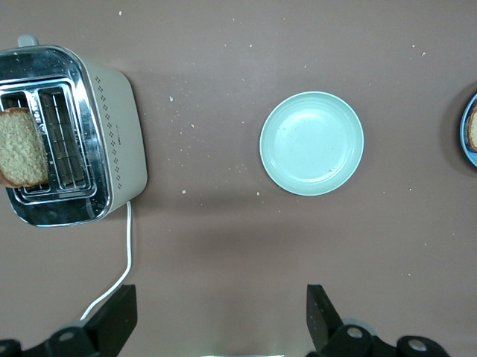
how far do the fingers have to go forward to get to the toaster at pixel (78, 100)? 23.4 cm
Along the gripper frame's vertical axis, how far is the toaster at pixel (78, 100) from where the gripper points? 15.2 cm up
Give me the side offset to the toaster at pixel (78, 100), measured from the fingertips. 20.8 cm to the left
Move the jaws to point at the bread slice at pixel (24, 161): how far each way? 28.5 cm to the left / 6.9 cm up
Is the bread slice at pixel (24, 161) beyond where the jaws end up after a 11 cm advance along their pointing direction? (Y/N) Y
